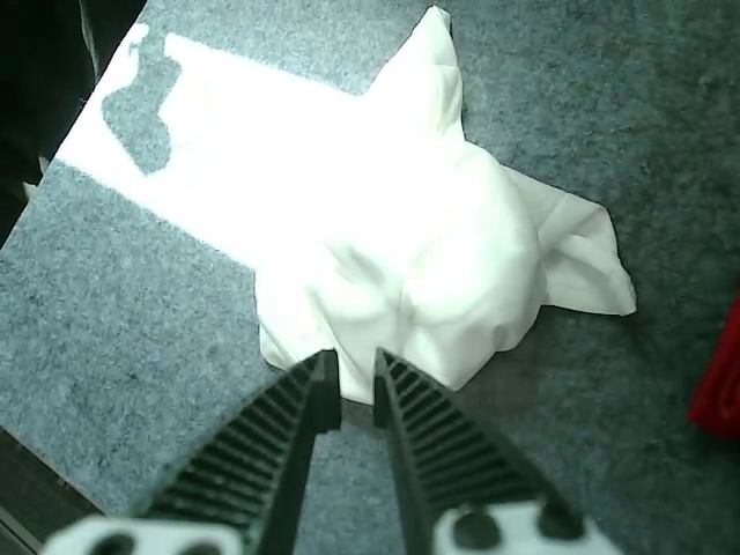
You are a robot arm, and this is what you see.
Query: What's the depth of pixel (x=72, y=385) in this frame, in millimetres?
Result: Roughly 353 millimetres.
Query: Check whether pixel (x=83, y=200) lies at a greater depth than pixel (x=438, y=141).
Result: Yep.
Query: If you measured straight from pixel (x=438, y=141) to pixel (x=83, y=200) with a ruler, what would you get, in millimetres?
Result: Roughly 273 millimetres.
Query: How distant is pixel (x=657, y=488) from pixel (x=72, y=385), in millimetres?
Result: Roughly 354 millimetres.
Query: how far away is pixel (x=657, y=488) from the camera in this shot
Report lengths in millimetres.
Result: Roughly 250 millimetres.
